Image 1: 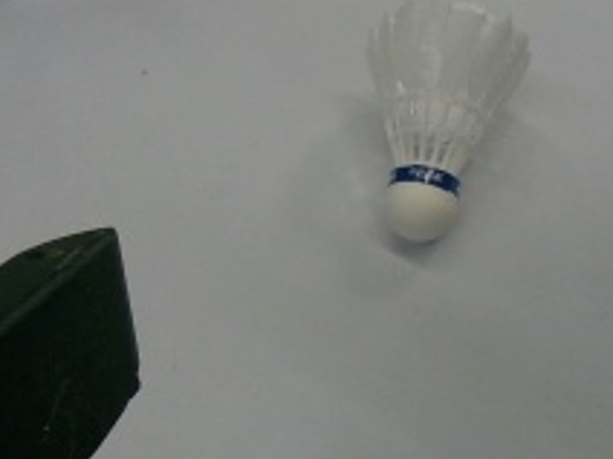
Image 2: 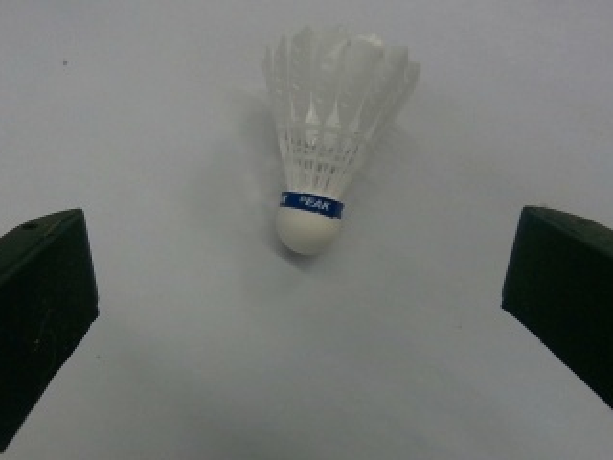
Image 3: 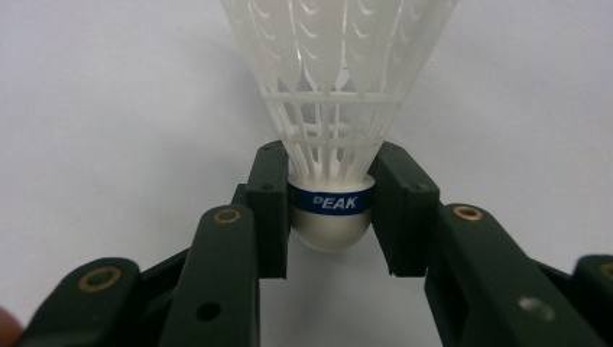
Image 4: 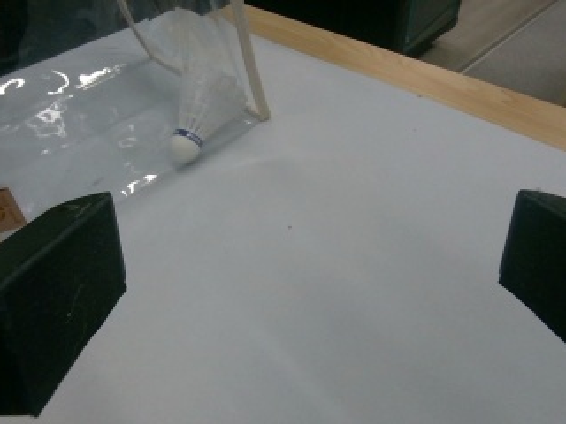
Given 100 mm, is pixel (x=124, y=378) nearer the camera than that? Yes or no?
No

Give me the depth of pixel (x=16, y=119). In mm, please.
About 401 mm

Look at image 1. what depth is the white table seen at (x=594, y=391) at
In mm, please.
About 187 mm

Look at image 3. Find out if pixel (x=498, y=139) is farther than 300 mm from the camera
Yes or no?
No

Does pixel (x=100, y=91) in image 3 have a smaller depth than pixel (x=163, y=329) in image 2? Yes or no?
Yes

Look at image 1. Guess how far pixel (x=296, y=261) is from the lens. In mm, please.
About 235 mm

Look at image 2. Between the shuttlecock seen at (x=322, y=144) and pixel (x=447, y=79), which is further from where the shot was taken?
Pixel (x=447, y=79)

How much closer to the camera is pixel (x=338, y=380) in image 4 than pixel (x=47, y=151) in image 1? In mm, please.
81 mm

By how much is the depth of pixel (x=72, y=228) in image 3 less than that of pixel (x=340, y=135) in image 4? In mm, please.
221 mm

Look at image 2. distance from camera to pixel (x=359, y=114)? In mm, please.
About 164 mm

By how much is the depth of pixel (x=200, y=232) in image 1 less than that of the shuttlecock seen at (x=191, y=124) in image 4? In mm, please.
72 mm

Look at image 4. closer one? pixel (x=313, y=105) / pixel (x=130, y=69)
Pixel (x=313, y=105)

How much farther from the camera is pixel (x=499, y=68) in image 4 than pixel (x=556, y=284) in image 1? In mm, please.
1460 mm

